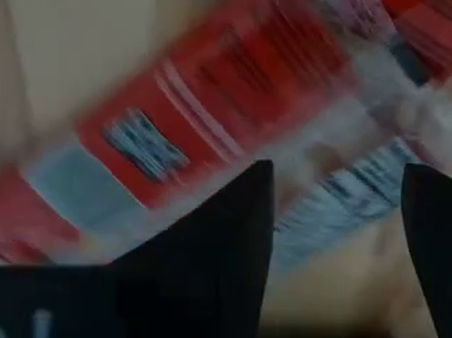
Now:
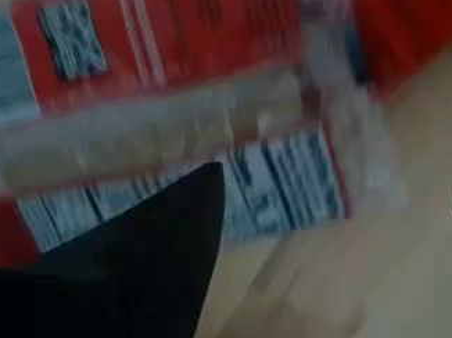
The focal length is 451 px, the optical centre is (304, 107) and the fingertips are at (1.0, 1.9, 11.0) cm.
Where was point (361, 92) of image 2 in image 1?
[424, 87]
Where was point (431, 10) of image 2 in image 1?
out of view
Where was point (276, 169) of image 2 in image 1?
[367, 178]
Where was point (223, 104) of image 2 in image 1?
[301, 150]
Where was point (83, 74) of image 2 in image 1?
[171, 171]
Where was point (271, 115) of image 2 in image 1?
[347, 143]
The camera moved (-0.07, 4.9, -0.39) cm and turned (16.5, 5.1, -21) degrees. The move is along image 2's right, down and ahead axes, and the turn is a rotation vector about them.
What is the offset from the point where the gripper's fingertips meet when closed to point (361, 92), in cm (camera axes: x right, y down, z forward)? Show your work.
Match in image 1: (424, 87)
Lens distortion: small
Without the rotation = (424, 87) rotated by (-16.5, -5.1, 21) degrees = (362, 254)
Parallax in y = 254 − 92 = 162 px
Pixels from centre = 254 − 107 = 147 px
Depth = (focal length × move down − pixels from centre × move ahead) ÷ parallax = (451 × 4.9 − 147 × (-0.39)) ÷ 162 = (2209.9 − (-57.33)) ÷ 162 = 2267.23 ÷ 162 = 14.0 cm
Right of the camera = (x − centre x) × depth ÷ focal length = (361 − 304) × 14.0 ÷ 451 = 1.8 cm
Down from the camera = (y − centre y) × depth ÷ focal length = (92 − 107) × 14.0 ÷ 451 = -0.5 cm
From the fingertips = (right, down, depth) − fingertips = (1.8, -0.5, 14.0) − (1.0, 1.9, 11.0) = (0.8, -2.4, 3.0) cm
Between the fingers? no
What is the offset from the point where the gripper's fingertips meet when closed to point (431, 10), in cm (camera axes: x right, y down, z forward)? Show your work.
Match in image 1: out of view, so can't triangulate
Depth by eye ≈ 13.0 cm
Right of the camera = (x − centre x) × depth ÷ focal length = (431 − 304) × 13.0 ÷ 451 = 3.7 cm
Down from the camera = (y − centre y) × depth ÷ focal length = (10 − 107) × 13.0 ÷ 451 = -2.8 cm
From the fingertips = (right, down, depth) − fingertips = (3.7, -2.8, 13.0) − (1.0, 1.9, 11.0) = (2.7, -4.7, 2.0) cm
Between the fingers? no
